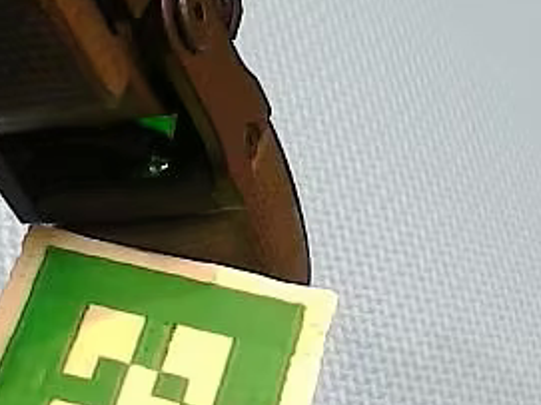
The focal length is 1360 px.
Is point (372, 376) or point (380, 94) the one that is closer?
point (372, 376)

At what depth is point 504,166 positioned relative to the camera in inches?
18.28

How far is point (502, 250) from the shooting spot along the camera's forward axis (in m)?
0.43

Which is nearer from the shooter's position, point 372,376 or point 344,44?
point 372,376

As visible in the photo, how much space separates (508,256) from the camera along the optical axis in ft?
1.42

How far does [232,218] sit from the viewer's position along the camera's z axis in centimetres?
14.0

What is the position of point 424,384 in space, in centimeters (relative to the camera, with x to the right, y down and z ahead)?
(4.3, 5.0, 37.1)

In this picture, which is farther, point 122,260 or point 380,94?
point 380,94

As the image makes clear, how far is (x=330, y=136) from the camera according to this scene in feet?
1.34

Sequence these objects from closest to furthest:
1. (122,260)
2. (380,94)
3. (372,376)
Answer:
(122,260)
(372,376)
(380,94)

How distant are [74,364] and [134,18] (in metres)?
0.03

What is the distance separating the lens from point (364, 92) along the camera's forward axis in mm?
436

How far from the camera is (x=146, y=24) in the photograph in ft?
0.40

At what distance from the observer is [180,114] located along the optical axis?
0.13 meters

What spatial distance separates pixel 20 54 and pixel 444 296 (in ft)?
0.97

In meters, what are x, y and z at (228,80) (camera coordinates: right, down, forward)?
(-0.004, -0.012, 0.134)

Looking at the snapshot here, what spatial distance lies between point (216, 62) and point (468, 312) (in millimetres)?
283

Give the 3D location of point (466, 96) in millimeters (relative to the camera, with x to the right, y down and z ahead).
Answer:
(71, -38, 477)

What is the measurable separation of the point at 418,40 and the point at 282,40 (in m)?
0.07

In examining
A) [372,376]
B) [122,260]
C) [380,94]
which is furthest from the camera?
[380,94]

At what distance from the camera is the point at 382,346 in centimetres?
37.0
